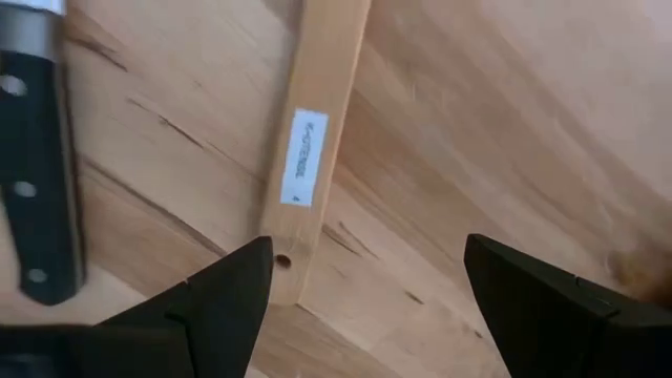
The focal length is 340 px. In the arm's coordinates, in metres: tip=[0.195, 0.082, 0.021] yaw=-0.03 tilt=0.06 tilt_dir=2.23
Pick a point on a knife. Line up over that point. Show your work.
Knife: pixel (38, 176)
Spot straight below the gripper: (371, 203)
Error right in the image ≈ -0.125 m
Error up in the image ≈ 0.016 m
Image right, in the arm's axes = (cos(yaw), sin(yaw)) = (cos(-0.03), sin(-0.03)) = (1.000, -0.030)
Image up, in the arm's axes = (-sin(yaw), cos(yaw)) = (0.030, 1.000)
Move = error right * image right + error up * image up = -0.125 * (1.000, -0.030) + 0.016 * (0.030, 1.000) = (-0.125, 0.020) m
Goal = tip + move = (0.195, 0.082) + (-0.125, 0.020) = (0.070, 0.102) m
Length of the move = sqrt((-0.125)^2 + 0.020^2) = 0.127 m
Already lined up (within 0.02 m)? 0.127 >= 0.02, so no
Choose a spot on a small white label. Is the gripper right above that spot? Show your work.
Small white label: pixel (311, 121)
Spot straight below the gripper: (371, 203)
Error right in the image ≈ -0.024 m
Error up in the image ≈ 0.035 m
Image right, in the arm's axes = (cos(yaw), sin(yaw)) = (cos(-0.03), sin(-0.03)) = (1.000, -0.030)
Image up, in the arm's axes = (-sin(yaw), cos(yaw)) = (0.030, 1.000)
Move = error right * image right + error up * image up = -0.024 * (1.000, -0.030) + 0.035 * (0.030, 1.000) = (-0.023, 0.036) m
Goal = tip + move = (0.195, 0.082) + (-0.023, 0.036) = (0.172, 0.118) m
Length of the move = sqrt((-0.023)^2 + 0.036^2) = 0.043 m
Lined up (within 0.02 m)? 0.043 >= 0.02, so no
